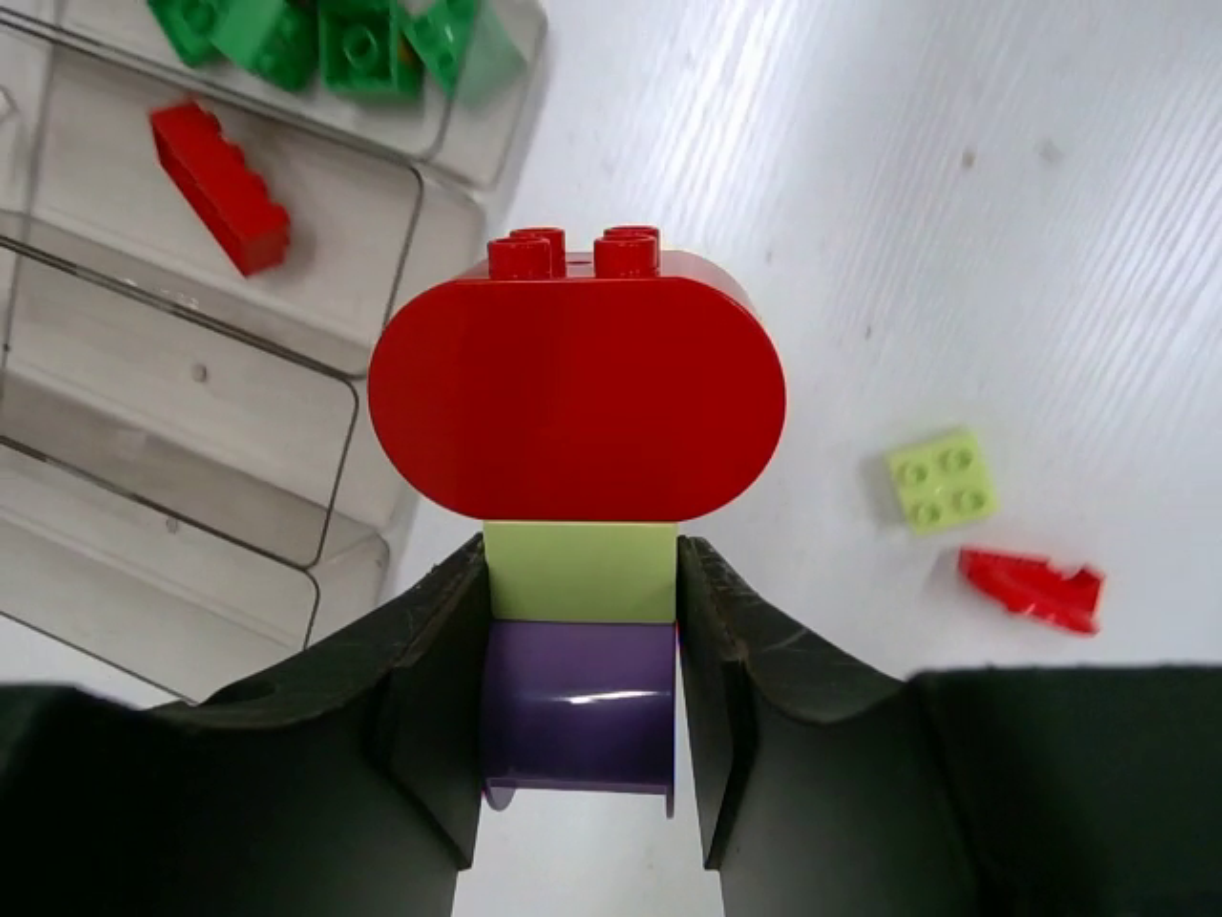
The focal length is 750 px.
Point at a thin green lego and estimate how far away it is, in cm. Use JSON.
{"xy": [270, 37], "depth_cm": 28.4}
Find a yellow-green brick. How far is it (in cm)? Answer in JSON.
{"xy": [558, 572], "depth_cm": 12.5}
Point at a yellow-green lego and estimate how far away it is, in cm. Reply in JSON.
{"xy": [940, 476], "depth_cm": 27.6}
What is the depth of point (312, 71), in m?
0.31
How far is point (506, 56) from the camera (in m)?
0.29
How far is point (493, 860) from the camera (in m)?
0.36
